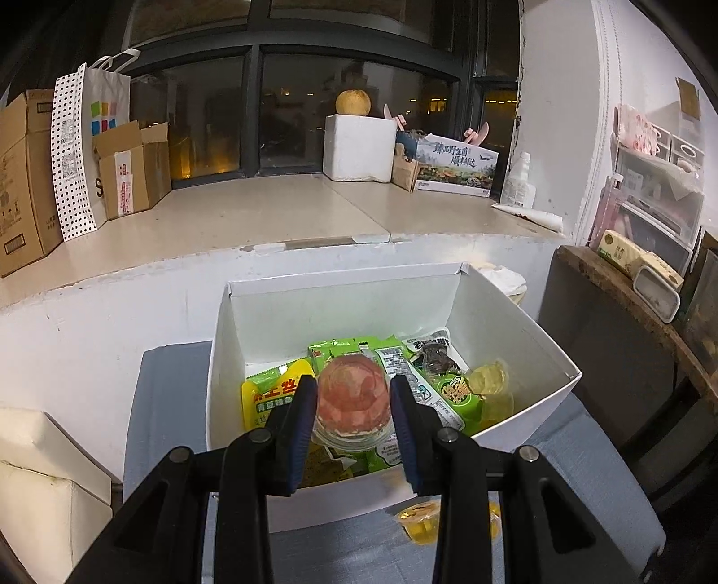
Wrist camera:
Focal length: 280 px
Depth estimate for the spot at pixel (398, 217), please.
43.3 centimeters
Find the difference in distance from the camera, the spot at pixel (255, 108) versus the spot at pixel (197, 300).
27.3 centimeters
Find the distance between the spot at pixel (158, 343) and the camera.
32.0 centimeters
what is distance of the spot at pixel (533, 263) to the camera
51.6 centimeters
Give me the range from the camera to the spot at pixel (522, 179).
59.9 centimeters
